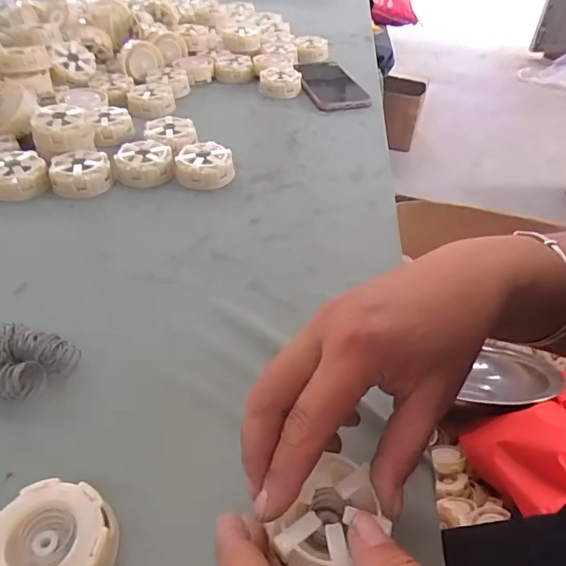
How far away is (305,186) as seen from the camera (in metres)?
0.51

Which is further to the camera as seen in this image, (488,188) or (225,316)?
(488,188)

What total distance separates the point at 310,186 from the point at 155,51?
330 millimetres

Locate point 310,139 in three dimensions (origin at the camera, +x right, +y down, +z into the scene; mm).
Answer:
(33, -177, 587)

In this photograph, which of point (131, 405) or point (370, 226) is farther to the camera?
point (370, 226)

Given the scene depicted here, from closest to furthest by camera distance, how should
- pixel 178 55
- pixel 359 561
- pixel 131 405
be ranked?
1. pixel 359 561
2. pixel 131 405
3. pixel 178 55

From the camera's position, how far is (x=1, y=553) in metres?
0.22

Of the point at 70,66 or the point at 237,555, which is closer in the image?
the point at 237,555

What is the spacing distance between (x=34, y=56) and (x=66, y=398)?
0.46 metres

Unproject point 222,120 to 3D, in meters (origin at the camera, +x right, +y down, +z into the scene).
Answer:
(-0.077, -0.205, 0.602)

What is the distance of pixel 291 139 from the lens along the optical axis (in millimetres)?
591

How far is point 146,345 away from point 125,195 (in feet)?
0.66

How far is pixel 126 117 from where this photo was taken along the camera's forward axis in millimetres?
565

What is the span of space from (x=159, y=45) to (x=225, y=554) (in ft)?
2.18

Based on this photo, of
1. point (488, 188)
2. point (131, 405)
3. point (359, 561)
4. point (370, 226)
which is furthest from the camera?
point (488, 188)

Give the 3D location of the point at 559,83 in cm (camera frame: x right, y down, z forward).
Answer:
(131.6, -95.2, 226.4)

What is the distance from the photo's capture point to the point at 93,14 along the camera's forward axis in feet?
2.24

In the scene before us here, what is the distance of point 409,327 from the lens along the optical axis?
216 mm

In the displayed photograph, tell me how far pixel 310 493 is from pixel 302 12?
103.0 cm

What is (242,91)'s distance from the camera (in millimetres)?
689

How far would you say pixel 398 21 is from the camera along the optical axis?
1.46m

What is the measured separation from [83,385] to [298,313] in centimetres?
15.9

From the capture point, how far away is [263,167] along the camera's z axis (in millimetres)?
537
